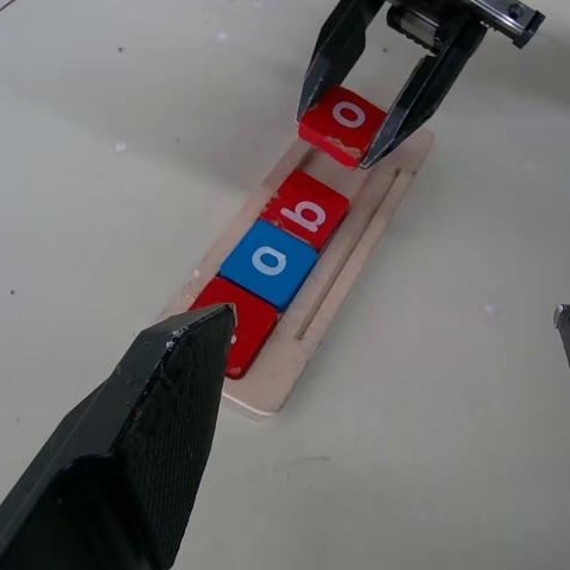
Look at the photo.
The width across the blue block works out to 3.1 centimeters.
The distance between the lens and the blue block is 19.4 centimeters.
